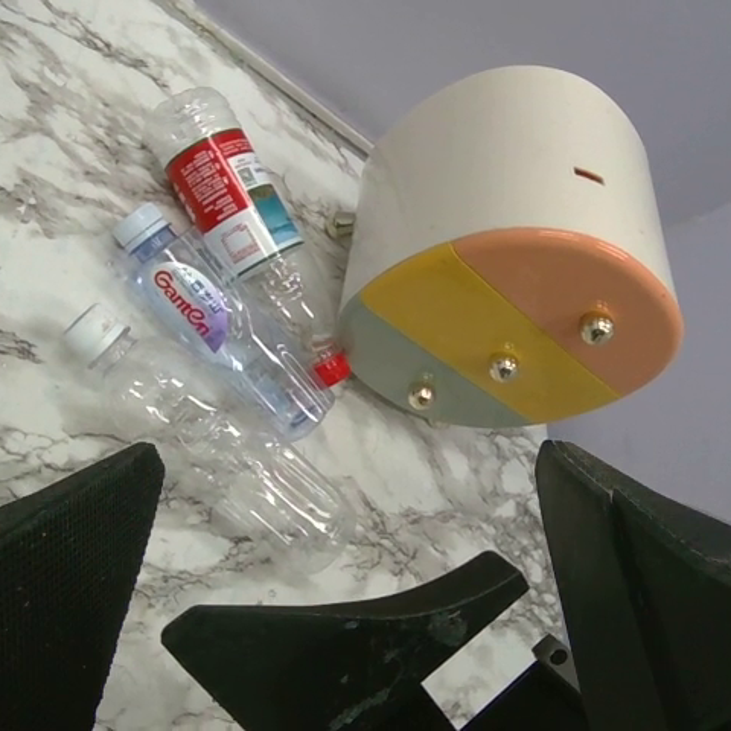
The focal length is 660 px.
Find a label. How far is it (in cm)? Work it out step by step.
Pixel: (218, 175)
Opposite edges: (199, 141), (265, 261)
Apparent size = sqrt((265 - 199)^2 + (261 - 141)^2) = 137 px
Physical size: about 9.1 cm
Distance = focal length * physical size / apparent size = 660 * 9.1 / 137 = 43.8 cm
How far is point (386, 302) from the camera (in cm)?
44.6
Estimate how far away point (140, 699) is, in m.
0.360
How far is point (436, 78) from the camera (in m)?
0.630
